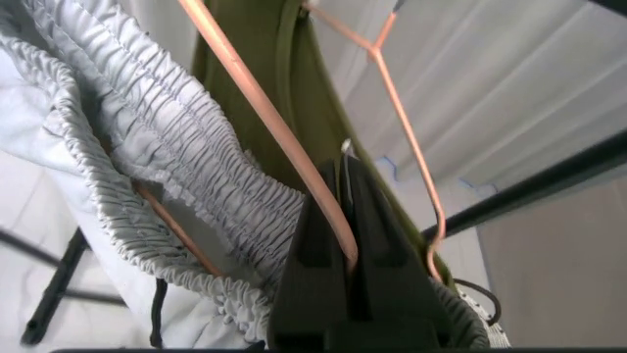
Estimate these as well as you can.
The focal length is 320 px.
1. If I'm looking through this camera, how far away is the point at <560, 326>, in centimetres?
Roughly 105.9 cm from the viewpoint.
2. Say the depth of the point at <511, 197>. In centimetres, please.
30.1 cm or so.
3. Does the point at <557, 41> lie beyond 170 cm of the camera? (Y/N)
N
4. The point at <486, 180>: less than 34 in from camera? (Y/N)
N
